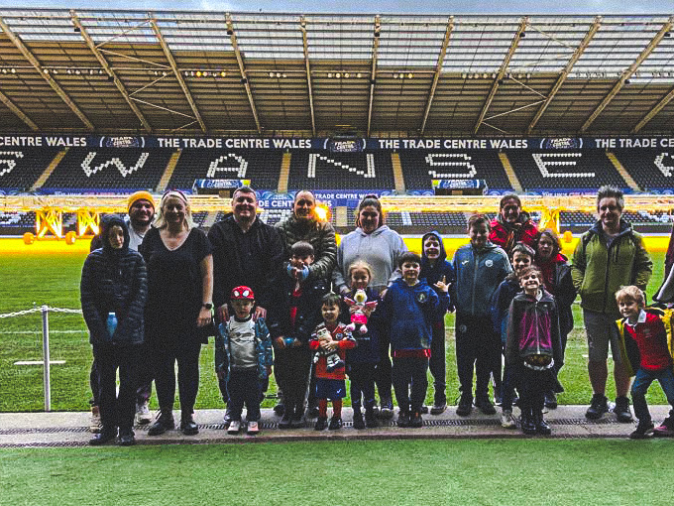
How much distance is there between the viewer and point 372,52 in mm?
29369

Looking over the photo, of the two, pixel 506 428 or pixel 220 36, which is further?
pixel 220 36

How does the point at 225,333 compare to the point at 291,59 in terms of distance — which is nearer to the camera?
the point at 225,333

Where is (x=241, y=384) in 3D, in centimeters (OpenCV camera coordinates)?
(-70, 96, 423)

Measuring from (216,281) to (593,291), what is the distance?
9.61ft

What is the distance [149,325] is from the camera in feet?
14.0

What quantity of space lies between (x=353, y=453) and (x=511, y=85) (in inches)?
1294

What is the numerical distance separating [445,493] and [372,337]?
141 centimetres

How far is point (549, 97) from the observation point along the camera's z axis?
3341 cm

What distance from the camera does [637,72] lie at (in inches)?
1235

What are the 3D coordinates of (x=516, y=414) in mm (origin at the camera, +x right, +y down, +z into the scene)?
(1405, 1257, 4411)

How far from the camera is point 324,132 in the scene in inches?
1584

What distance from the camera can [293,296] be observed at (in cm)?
444

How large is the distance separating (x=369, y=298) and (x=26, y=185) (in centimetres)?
3835

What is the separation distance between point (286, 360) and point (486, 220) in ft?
6.36

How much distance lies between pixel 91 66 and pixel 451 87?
1975cm

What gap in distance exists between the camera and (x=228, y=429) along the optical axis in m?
4.17

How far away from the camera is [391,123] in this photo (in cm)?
3881

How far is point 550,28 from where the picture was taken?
26601 millimetres

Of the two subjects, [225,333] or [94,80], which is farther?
[94,80]

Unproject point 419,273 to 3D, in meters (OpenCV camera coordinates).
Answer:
(0.67, 0.16, 4.58)
